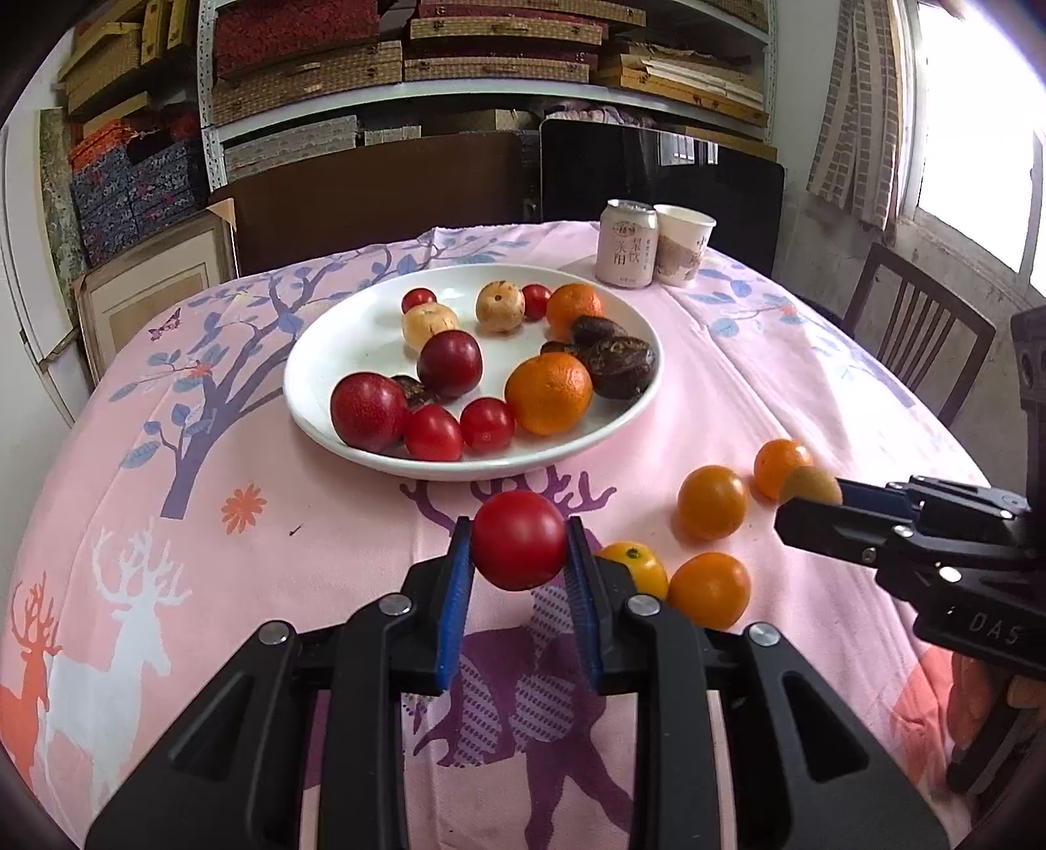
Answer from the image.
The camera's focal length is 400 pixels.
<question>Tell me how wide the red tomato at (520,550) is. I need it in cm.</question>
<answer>2.7 cm</answer>
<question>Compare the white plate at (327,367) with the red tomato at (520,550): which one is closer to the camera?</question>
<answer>the red tomato</answer>
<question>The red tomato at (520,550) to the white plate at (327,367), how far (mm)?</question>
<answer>222 mm</answer>
